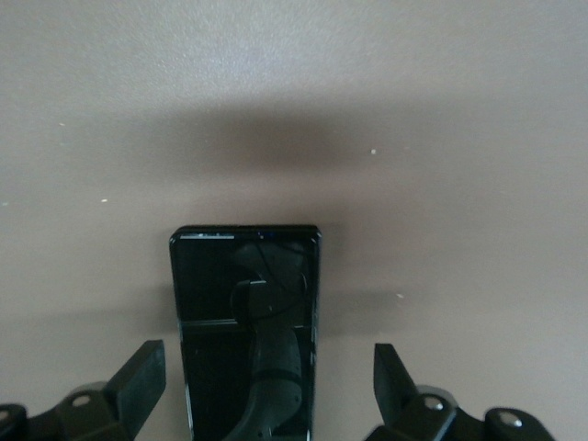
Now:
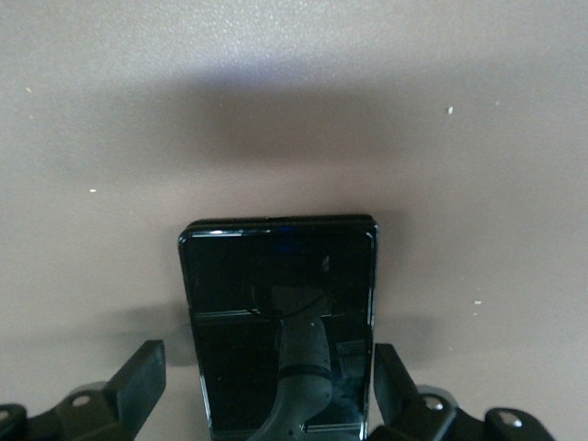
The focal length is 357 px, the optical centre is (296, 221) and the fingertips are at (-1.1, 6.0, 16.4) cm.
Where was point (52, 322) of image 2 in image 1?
[60, 305]
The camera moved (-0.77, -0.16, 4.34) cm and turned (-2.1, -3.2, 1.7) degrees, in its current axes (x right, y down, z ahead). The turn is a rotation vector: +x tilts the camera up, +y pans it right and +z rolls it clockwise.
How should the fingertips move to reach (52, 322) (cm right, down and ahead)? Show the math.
Same point in image 1: (60, 305)
Lens distortion: small
Without the rotation = (60, 305) rotated by (2.1, 3.2, -1.7) degrees = (92, 295)
Disparity in x = 92 - 52 = 40 px
Pixels from centre = 92 - 296 = -204 px
Depth = (focal length * move right - pixels from centre * move ahead) / disparity = (357 * (-0.77) - (-204) * 4.34) / 40 = (-274.89 - (-885.36)) / 40 = 610.47 / 40 = 15.3 cm
Right of the camera ≈ -10.6 cm
Down from the camera ≈ 4.4 cm
From the fingertips = (right, down, depth) - fingertips = (-10.6, 4.4, 15.3) - (-1.1, 6.0, 16.4) = (-9.5, -1.6, -1.1) cm
Between the fingers? no
